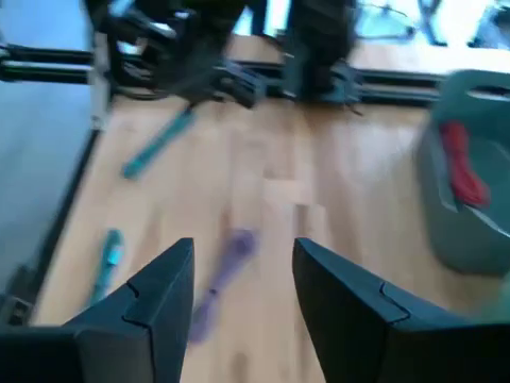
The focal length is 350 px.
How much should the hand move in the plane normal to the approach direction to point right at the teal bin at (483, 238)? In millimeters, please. right: 276mm, down: 119mm
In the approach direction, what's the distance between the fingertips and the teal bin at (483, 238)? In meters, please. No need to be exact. around 0.23m
